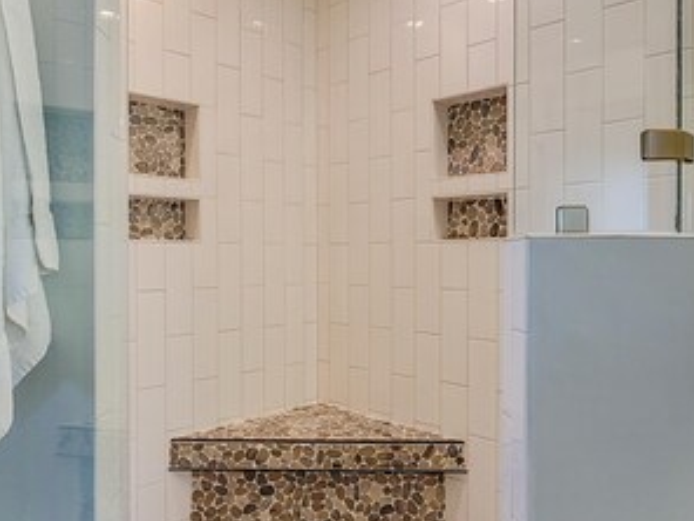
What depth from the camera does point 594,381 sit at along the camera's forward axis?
120cm

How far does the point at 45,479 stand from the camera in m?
1.23

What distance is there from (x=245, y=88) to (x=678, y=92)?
174 cm

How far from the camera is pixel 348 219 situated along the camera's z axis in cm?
293

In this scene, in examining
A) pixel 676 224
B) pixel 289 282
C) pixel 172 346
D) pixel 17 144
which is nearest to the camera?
pixel 17 144

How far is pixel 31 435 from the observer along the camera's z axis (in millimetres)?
1198

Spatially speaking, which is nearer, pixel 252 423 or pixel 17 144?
pixel 17 144

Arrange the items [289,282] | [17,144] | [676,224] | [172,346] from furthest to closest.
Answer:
[289,282], [172,346], [676,224], [17,144]

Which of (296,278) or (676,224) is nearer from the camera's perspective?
(676,224)

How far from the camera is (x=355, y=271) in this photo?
2891 mm

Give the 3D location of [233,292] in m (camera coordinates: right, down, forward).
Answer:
(-0.50, 0.14, 2.67)

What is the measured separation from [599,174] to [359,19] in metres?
1.75

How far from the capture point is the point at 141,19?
7.80ft

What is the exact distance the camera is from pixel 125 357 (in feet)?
4.94

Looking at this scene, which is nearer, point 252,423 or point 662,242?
point 662,242

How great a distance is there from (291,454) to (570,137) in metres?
1.54

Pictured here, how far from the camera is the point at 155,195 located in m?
2.46

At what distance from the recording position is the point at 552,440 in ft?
4.00

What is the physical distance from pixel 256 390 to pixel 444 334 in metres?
0.85

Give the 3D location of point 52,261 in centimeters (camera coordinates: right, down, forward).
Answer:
(-59, 0, 122)

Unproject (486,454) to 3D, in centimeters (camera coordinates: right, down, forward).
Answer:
(51, 74, 242)

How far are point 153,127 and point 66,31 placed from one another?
4.26ft

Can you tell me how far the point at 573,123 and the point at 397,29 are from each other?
137 centimetres
